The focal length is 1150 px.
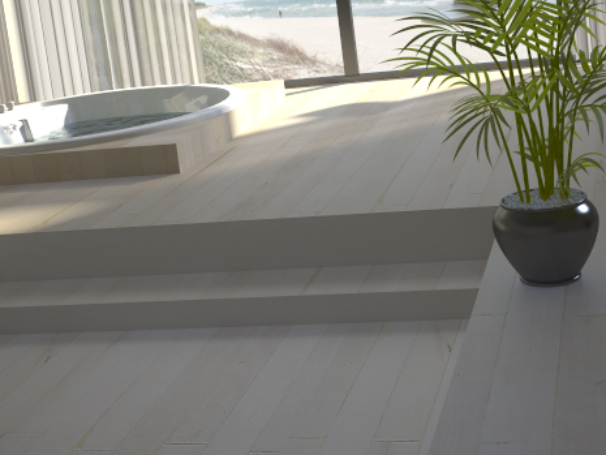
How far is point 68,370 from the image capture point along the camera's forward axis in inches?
136

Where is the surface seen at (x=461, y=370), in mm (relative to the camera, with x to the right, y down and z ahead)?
(326, 291, 2402)

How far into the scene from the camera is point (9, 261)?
4.10 metres

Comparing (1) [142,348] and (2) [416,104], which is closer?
(1) [142,348]

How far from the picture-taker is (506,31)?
2.67 m

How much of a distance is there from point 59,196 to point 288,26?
487 inches

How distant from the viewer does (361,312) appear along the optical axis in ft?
11.6

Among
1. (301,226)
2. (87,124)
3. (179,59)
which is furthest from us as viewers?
(179,59)

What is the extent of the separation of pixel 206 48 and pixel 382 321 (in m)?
13.4

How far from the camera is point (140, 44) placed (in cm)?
683

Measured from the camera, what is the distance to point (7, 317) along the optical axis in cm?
384

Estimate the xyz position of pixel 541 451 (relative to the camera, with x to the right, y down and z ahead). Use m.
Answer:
(0.41, 0.38, 2.02)

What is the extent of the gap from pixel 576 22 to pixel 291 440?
120cm

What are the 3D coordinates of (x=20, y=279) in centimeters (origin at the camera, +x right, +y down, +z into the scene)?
(-99, 18, 411)

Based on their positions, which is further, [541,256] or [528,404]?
[541,256]

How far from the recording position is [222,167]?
4.74 m

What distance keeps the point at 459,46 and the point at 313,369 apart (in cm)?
1393

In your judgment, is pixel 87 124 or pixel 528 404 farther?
pixel 87 124

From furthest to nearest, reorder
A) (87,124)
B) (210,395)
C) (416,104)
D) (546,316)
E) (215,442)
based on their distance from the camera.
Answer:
1. (87,124)
2. (416,104)
3. (210,395)
4. (215,442)
5. (546,316)

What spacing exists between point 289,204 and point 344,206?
0.23 metres

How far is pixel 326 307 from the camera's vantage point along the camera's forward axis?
3548 millimetres

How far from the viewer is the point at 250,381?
10.5 feet

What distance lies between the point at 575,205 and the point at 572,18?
427 millimetres
